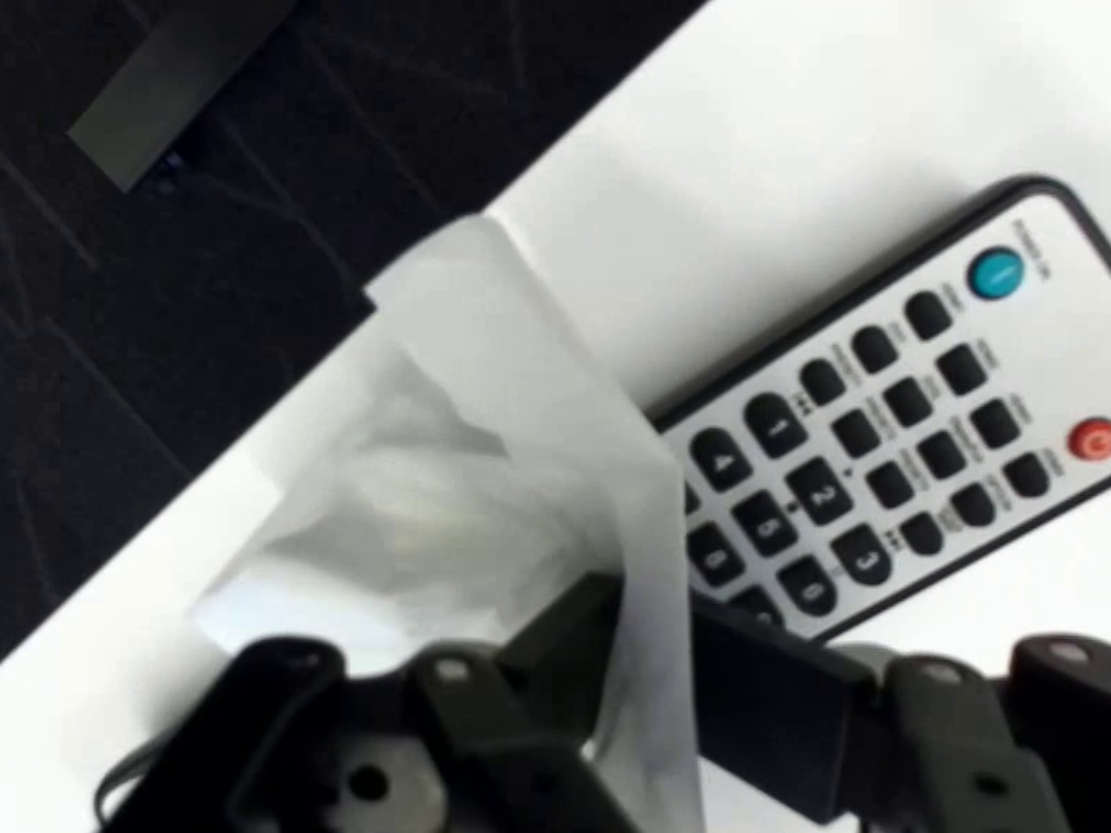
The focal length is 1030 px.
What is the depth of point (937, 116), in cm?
16.0
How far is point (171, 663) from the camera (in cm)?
21.6
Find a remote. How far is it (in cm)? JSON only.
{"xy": [942, 410], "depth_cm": 16.3}
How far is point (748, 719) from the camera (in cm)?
14.1
